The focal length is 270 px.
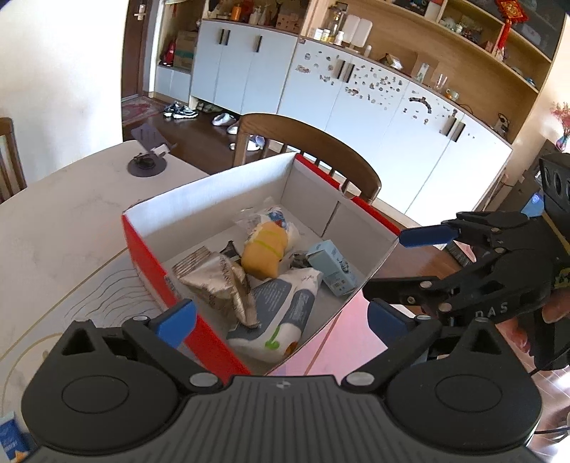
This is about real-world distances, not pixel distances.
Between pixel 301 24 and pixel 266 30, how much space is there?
0.272 meters

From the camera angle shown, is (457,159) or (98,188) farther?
(457,159)

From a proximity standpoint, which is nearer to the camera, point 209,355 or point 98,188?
point 209,355

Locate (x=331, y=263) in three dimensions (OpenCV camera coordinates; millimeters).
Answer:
(63, 33, 340)

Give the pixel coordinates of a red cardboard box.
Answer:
[157, 264]

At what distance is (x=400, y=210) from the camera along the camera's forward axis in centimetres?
184.0

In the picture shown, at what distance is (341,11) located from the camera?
1419 mm

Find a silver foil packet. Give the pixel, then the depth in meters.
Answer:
(217, 281), 0.258 meters

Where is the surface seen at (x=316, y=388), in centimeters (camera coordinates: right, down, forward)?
(0.8, 3.6, 5.7)

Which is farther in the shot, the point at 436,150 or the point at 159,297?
the point at 436,150

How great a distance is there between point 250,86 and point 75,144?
143.4 cm

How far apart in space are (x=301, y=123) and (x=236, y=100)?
1.594 m

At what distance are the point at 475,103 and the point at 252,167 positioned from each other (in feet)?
6.299

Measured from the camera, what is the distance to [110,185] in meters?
0.400

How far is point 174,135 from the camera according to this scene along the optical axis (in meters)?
1.936

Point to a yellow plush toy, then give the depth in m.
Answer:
[265,249], 0.307 m

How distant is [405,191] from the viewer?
68.47 inches

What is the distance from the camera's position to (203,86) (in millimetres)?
2050

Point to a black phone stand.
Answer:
(148, 157)

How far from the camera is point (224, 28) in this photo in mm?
1635

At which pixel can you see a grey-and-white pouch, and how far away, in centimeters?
(281, 313), 25.3 centimeters

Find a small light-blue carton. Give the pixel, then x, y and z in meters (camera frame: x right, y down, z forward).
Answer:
(331, 267), at (0.063, 0.039, 0.342)

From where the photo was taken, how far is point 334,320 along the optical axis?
34.4cm
